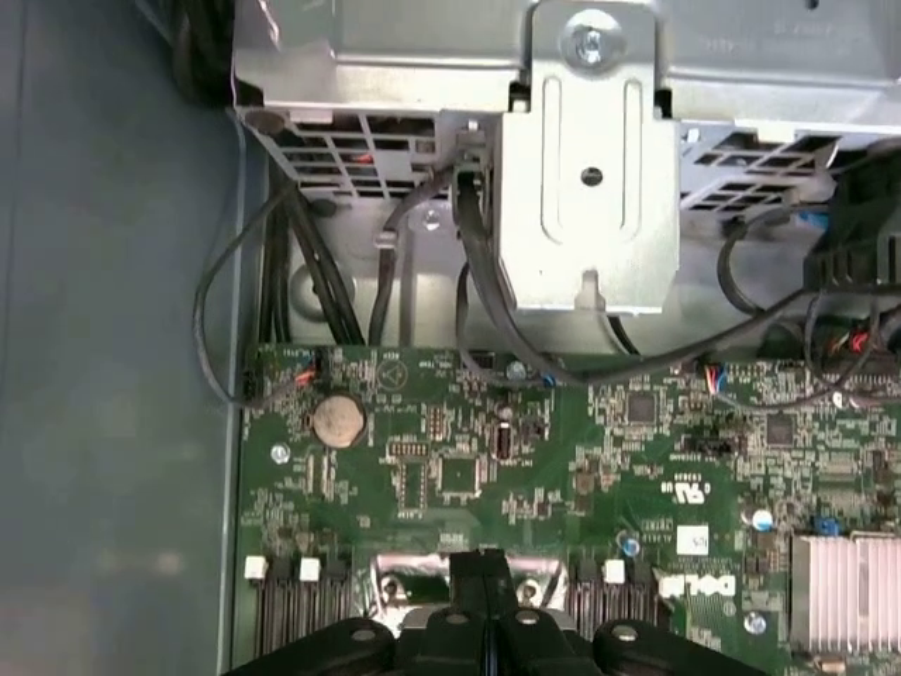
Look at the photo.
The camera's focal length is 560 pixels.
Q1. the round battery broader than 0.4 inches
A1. yes

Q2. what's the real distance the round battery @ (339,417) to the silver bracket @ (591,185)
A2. ~5.1 inches

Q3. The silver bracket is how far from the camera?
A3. ~5.9 inches

